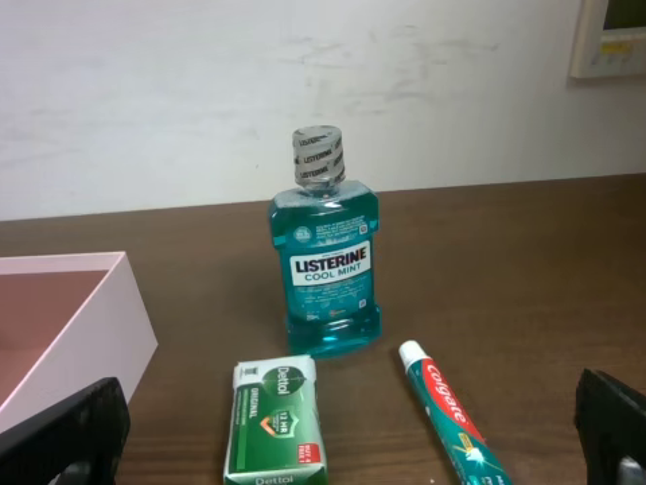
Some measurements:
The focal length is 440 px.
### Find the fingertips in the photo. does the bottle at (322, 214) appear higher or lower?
higher

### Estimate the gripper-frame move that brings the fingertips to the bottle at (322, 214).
1.0cm left, 3.2cm down, 19.6cm forward

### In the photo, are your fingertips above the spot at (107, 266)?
no

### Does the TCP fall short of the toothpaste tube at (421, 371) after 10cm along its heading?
yes

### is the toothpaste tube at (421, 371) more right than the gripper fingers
yes

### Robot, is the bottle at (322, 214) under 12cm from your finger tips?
no

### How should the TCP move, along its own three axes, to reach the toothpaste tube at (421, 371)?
5.9cm right, 13.6cm down, 16.7cm forward

